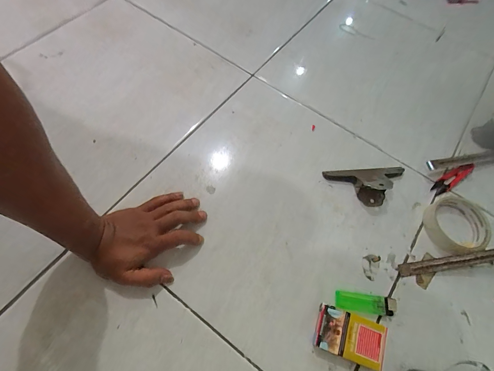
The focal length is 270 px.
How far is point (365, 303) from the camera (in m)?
0.36
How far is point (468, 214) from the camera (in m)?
0.40
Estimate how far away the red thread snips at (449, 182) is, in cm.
46.4
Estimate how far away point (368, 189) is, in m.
0.42
